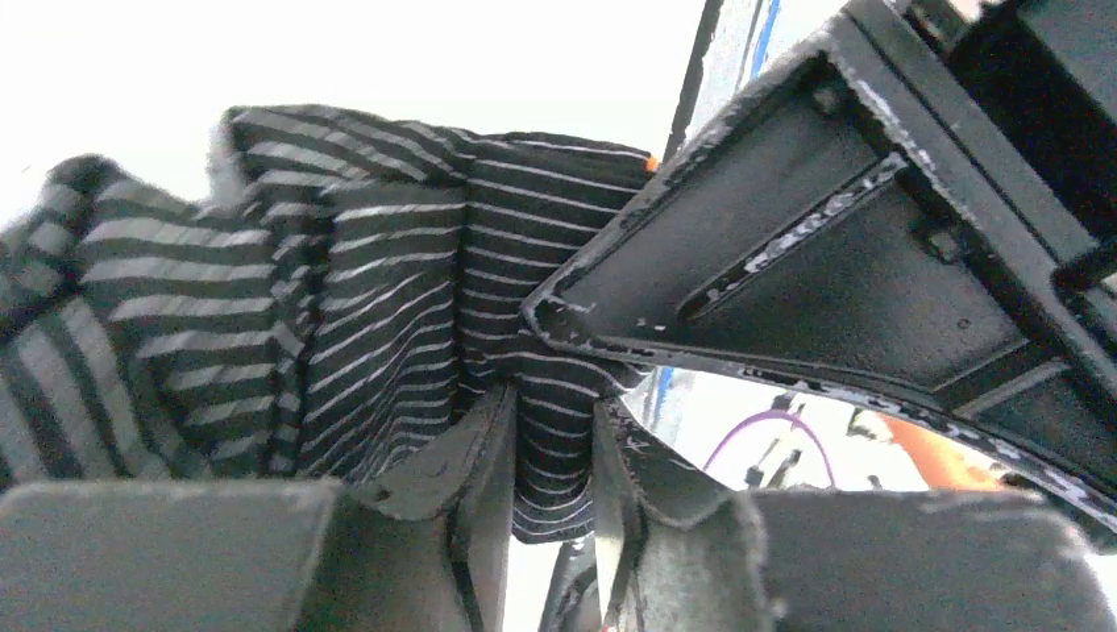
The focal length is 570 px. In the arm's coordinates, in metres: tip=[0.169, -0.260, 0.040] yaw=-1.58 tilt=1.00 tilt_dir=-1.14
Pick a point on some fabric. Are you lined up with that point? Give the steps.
Fabric: pixel (265, 332)
Where the gripper would land if lowered vertically: (461, 354)
Error right in the picture ≈ -0.059 m
Error up in the picture ≈ 0.039 m
Picture right, in the arm's axes = (cos(yaw), sin(yaw)) = (cos(-1.58), sin(-1.58)) = (-0.009, -1.000)
Picture up, in the arm's axes = (-sin(yaw), cos(yaw)) = (1.000, -0.009)
Move = error right × picture right + error up × picture up = -0.059 × (-0.009, -1.000) + 0.039 × (1.000, -0.009) = (0.040, 0.059) m
Goal = tip + move = (0.169, -0.260) + (0.040, 0.059) = (0.209, -0.201) m
Distance to move = √(0.040² + 0.059²) = 0.071 m
Lined up (within 0.02 m)? 0.071 ≥ 0.02, so no
